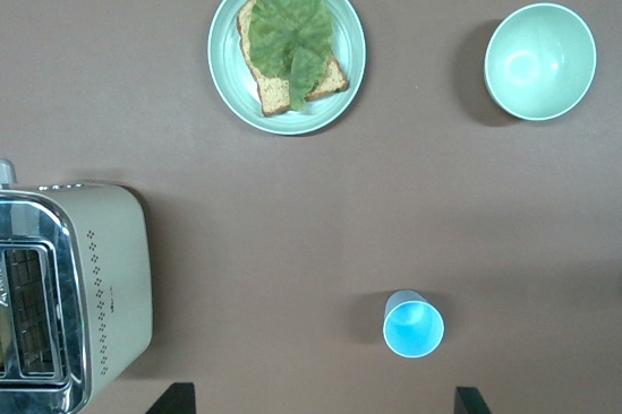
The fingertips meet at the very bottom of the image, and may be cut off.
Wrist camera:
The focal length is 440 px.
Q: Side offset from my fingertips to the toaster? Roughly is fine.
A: left: 0.28 m
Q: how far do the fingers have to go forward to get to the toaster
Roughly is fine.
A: 0.28 m
